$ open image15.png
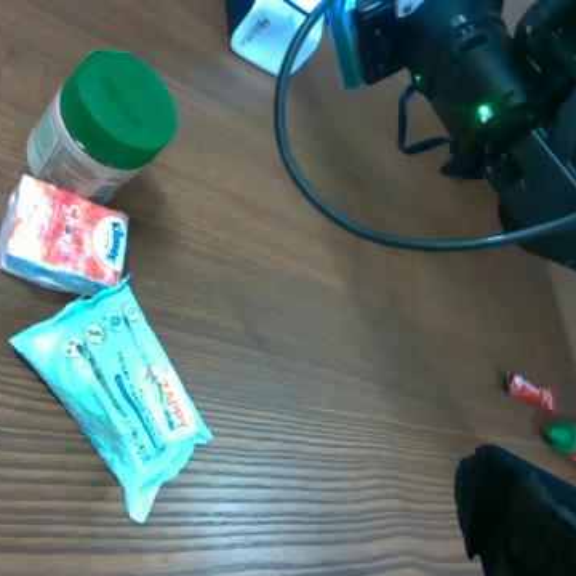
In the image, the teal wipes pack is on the left.
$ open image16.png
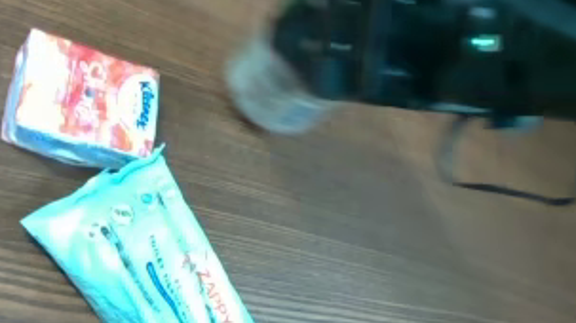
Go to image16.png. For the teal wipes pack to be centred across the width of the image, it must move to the right.
